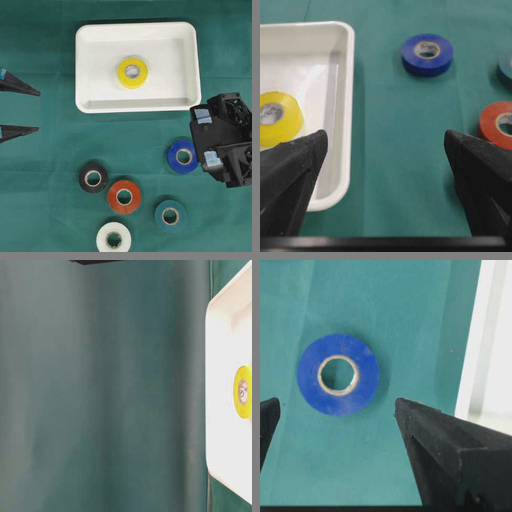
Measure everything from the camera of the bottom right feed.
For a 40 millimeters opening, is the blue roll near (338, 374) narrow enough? no
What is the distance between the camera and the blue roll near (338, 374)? 312 millimeters
